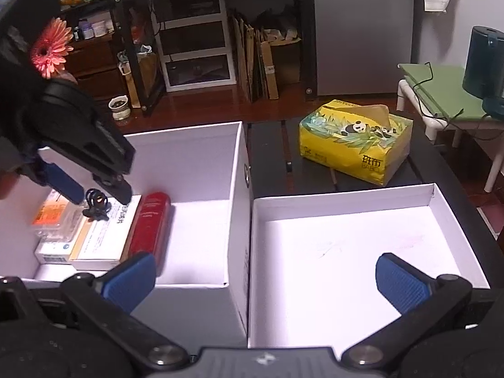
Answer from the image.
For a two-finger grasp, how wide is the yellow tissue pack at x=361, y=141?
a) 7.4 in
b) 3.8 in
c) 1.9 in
b
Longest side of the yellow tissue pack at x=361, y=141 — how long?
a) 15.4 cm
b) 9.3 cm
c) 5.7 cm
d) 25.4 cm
a
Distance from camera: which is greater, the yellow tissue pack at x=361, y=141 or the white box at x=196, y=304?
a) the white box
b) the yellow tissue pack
b
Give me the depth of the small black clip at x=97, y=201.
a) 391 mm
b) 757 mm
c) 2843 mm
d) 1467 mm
a
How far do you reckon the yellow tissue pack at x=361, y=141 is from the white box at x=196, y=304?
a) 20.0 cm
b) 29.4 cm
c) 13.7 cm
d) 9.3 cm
b
